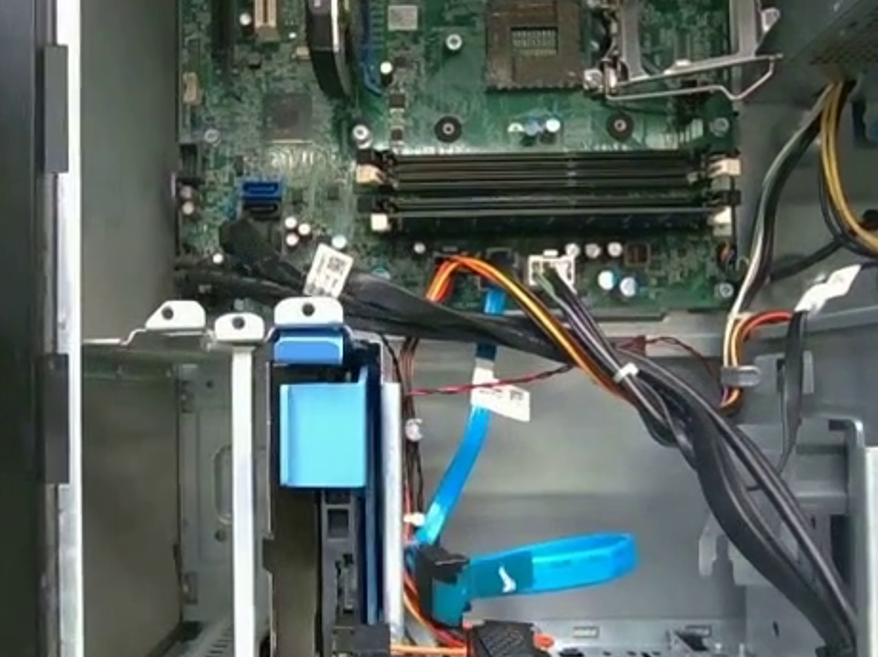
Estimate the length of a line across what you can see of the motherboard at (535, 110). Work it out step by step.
Real span ≈ 24.3 cm
Edges: (179, 110), (734, 110)
Apparent span = 734 - 179 = 555 px
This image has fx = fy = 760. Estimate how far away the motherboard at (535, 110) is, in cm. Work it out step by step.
Distance = focal length × real span / apparent span = 760 × 24.3 / 555 = 33.3 cm
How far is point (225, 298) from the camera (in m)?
0.325
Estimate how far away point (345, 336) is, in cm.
19.4
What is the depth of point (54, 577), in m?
0.181
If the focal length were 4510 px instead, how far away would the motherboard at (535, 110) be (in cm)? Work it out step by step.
Distance = focal length × real span / apparent span = 4510 × 24.3 / 555 = 197.5 cm
